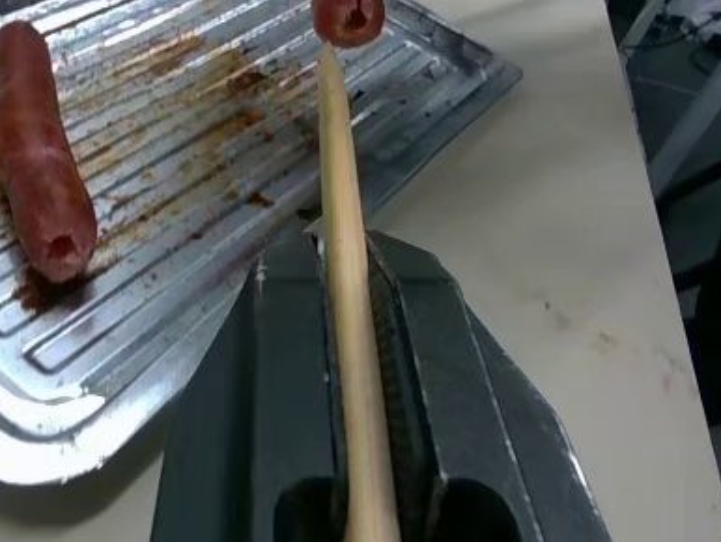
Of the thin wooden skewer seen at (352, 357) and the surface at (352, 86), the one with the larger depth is the surface at (352, 86).
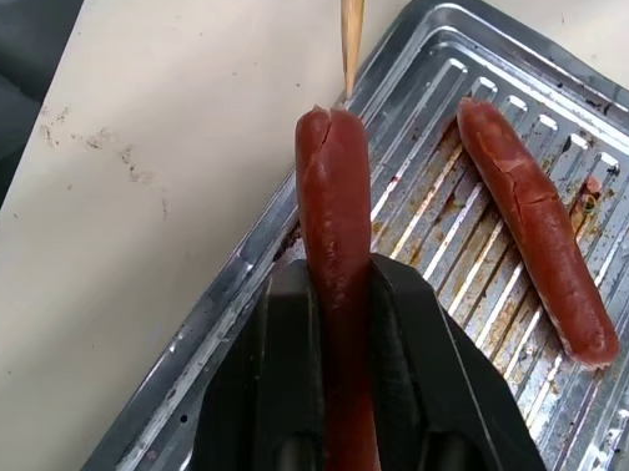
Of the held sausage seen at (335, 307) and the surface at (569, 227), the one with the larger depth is the surface at (569, 227).
